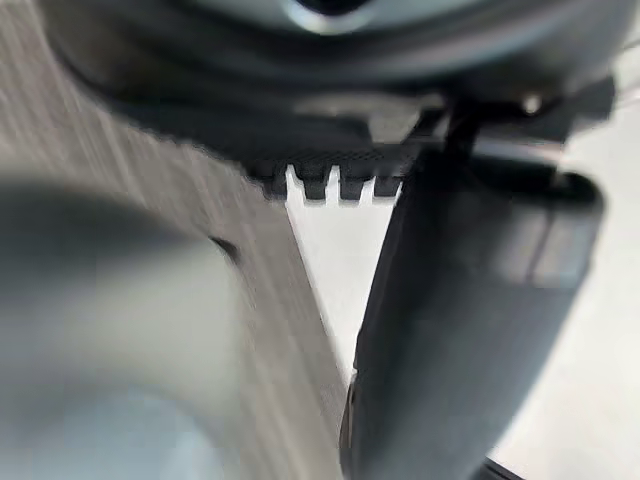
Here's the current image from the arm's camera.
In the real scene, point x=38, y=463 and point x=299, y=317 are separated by 59.3 cm, point to point.
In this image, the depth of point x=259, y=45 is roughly 4.0 cm.
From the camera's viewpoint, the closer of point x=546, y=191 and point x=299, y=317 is point x=546, y=191.
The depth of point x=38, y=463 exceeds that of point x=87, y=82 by 3.8 cm.
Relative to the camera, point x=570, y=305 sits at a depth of 5.1 cm.
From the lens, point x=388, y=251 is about 6.7 cm away.
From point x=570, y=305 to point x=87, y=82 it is 9.2 cm.
